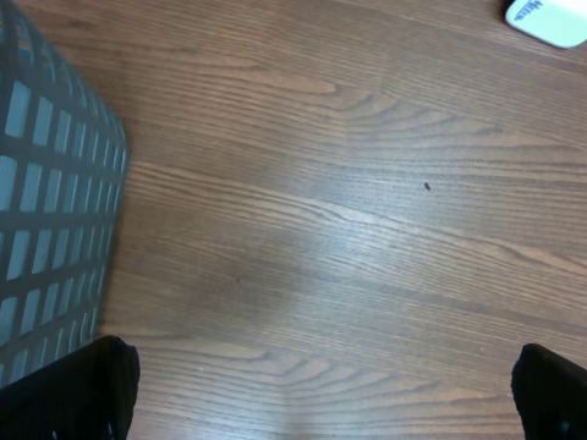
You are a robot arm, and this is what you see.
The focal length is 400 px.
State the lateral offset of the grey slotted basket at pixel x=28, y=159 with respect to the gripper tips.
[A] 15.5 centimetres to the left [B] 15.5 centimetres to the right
A
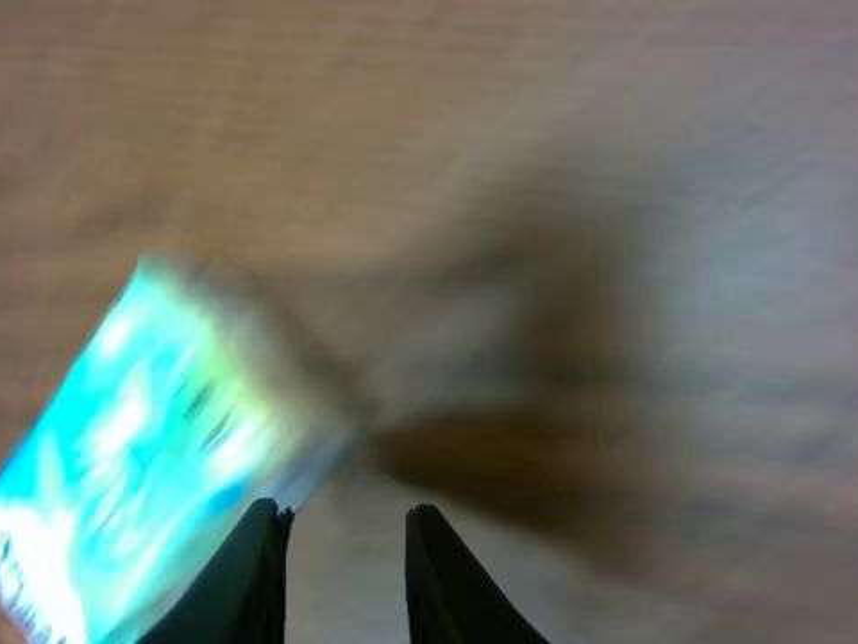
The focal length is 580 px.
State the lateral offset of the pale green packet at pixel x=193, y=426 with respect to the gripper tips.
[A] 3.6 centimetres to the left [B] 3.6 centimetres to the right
A
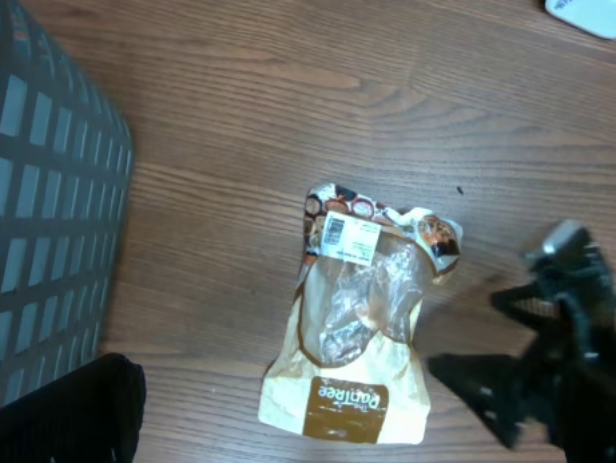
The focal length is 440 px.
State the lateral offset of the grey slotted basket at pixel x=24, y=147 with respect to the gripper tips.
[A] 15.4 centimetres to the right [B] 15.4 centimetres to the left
B
